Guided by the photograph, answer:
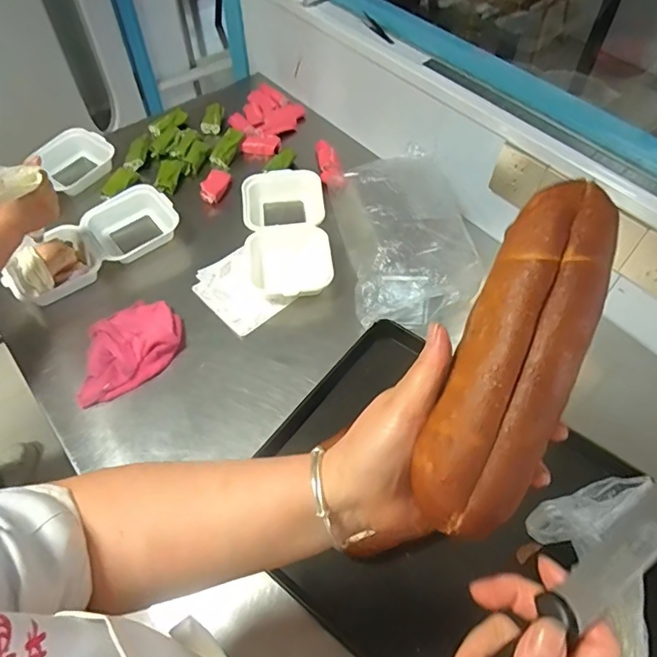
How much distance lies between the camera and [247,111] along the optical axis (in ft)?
3.574

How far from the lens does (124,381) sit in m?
0.763

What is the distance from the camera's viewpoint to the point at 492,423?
0.887 feet

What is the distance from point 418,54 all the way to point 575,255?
753mm

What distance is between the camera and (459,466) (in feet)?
0.892

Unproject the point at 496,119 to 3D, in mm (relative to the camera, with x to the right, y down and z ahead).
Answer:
(276, -343, 835)

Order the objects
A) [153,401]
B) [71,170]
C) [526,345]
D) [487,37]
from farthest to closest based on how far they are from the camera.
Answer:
[487,37]
[71,170]
[153,401]
[526,345]

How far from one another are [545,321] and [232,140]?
2.878 feet

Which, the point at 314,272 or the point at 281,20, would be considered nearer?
the point at 314,272

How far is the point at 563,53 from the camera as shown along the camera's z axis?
1.947 meters

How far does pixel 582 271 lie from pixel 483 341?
0.064 metres

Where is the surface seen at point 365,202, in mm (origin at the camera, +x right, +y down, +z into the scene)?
(62, -209, 848)

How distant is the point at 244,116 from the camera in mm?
1094

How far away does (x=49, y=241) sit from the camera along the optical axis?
81.7 cm

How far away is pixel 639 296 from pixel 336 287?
47.2 centimetres

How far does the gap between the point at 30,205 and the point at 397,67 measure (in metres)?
0.666

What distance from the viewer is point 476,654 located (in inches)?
11.23

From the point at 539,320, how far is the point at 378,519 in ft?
0.473

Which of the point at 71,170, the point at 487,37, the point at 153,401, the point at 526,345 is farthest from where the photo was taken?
the point at 487,37

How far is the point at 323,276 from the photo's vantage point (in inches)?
32.64

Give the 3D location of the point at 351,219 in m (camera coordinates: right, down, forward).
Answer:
(0.039, -0.181, 0.847)

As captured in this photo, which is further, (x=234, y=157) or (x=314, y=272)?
(x=234, y=157)

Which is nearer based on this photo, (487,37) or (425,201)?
(425,201)
